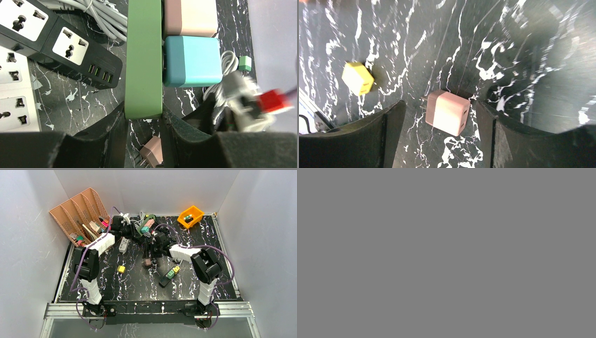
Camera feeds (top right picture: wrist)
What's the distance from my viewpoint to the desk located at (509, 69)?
about 14.9 centimeters
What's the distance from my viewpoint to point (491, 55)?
about 15.4 centimeters
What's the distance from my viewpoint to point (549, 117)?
about 14.1 centimeters
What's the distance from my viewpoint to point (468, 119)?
about 18.6 centimeters
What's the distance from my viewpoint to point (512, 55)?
about 14.4 centimeters
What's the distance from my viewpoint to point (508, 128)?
about 7.6 centimeters
